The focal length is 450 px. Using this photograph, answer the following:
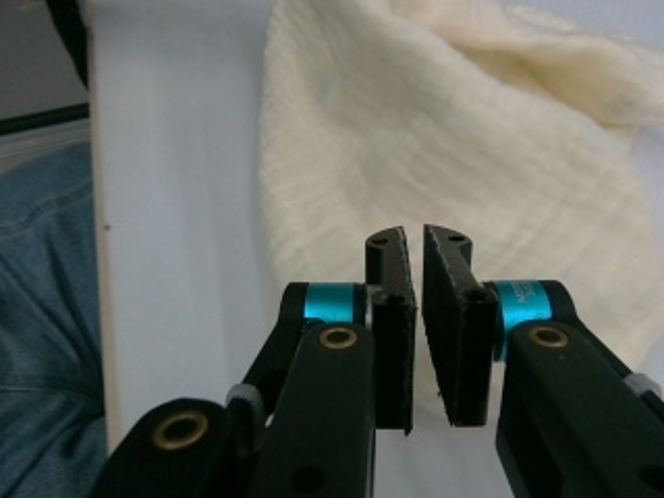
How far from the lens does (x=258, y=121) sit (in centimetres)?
25.5

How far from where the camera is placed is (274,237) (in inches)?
7.53

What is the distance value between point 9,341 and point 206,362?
18.1 cm

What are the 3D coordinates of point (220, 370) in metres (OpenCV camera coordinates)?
(-0.039, 0.044, 0.165)

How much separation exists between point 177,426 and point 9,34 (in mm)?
1971

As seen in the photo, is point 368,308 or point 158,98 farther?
point 158,98

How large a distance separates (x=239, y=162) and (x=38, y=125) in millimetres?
1269

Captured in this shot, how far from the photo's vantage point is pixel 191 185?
22.7cm

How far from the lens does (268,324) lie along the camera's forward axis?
174 mm

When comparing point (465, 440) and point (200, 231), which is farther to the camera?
point (200, 231)

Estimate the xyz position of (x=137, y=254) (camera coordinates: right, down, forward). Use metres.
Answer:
(-0.085, 0.002, 0.204)

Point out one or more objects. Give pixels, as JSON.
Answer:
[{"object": "hat", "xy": [447, 133]}]

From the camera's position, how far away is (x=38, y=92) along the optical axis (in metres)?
1.328

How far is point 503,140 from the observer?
18.5 centimetres

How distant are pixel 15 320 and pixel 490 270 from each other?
0.925 ft

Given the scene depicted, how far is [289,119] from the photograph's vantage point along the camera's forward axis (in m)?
0.205

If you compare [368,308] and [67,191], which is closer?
[368,308]

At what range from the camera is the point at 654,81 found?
20.0cm
